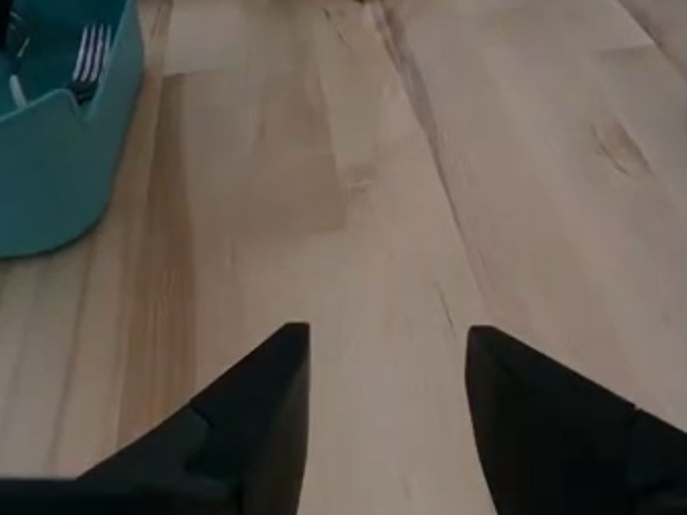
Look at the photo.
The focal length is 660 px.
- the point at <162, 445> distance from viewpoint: 2.6 inches.
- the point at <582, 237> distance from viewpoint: 10.5 inches.
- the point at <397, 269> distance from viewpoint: 10.5 inches.
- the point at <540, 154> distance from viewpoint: 12.0 inches.
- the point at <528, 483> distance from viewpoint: 3.2 inches.
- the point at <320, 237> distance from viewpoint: 11.1 inches.
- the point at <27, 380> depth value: 9.8 inches.
